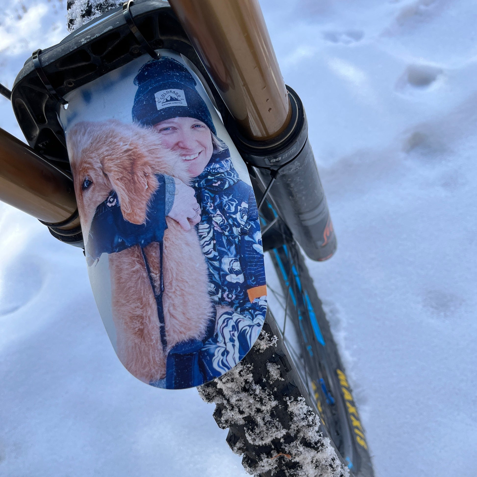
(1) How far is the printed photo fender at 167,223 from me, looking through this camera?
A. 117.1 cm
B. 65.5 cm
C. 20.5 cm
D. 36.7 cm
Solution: D. 36.7 cm
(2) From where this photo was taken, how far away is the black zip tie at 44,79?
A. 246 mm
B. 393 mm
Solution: B. 393 mm
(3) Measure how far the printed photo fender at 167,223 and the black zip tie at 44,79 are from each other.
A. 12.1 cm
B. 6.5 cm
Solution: A. 12.1 cm
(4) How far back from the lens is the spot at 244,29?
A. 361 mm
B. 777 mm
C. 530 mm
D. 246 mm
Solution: A. 361 mm
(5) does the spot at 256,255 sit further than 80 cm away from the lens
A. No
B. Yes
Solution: A. No
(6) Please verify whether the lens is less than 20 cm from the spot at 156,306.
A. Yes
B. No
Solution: B. No
